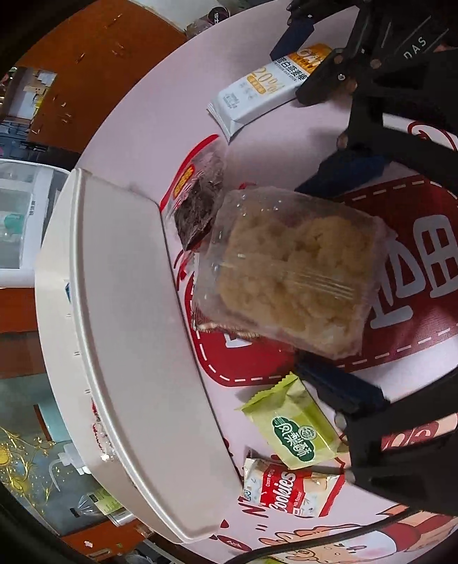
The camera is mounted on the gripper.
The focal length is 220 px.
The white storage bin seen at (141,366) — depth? 11.5 centimetres
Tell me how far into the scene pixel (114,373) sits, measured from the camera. 9.8 centimetres
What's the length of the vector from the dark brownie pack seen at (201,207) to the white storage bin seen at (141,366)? 10.5 centimetres
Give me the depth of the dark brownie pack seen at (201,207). 13.4 centimetres
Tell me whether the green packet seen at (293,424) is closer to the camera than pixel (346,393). No
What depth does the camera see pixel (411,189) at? 7.9 centimetres
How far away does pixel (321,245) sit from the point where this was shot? 7.9 centimetres
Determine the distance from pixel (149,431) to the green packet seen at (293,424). 8.3 centimetres
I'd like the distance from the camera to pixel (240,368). 13.9 centimetres
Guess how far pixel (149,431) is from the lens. 9.8 centimetres
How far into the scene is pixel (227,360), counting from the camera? 14.4 centimetres
